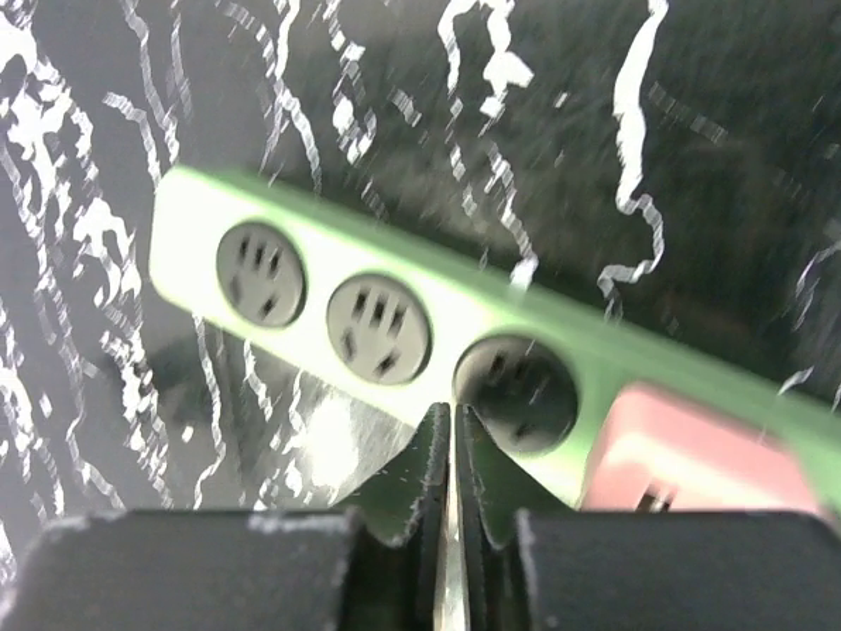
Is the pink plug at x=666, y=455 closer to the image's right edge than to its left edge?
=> yes
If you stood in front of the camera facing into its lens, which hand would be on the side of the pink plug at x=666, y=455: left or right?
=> left
